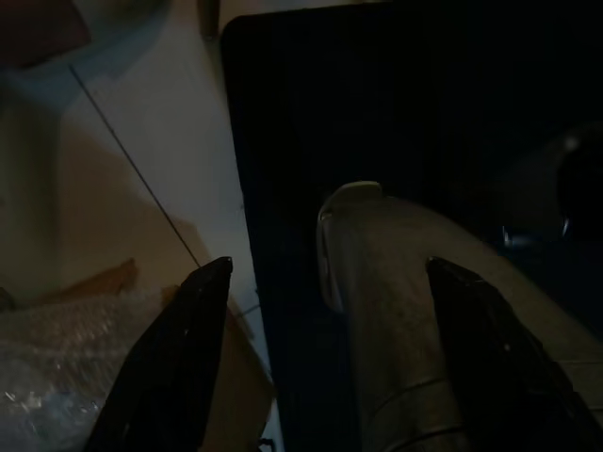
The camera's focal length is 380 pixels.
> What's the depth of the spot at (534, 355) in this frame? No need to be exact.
7 centimetres
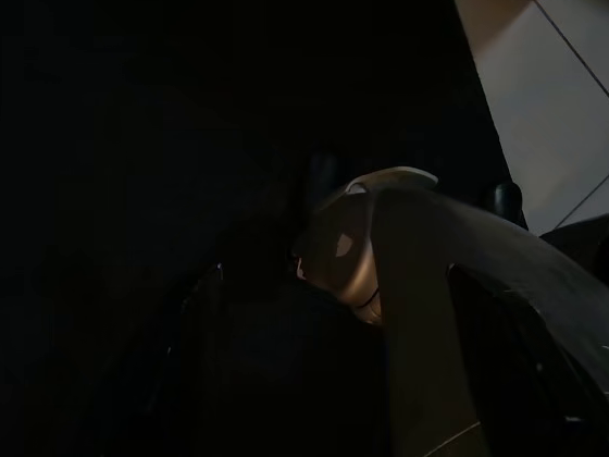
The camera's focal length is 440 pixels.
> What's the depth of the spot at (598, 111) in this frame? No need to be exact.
65 centimetres
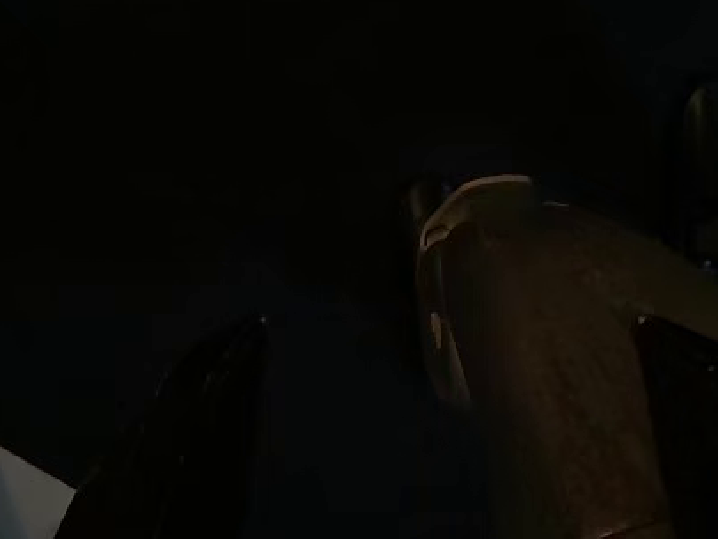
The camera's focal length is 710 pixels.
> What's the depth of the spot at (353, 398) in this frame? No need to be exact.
65 centimetres
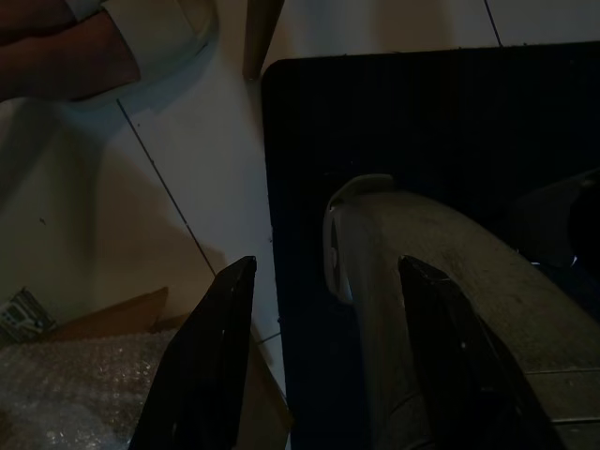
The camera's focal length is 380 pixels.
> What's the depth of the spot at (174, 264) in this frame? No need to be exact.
55 centimetres
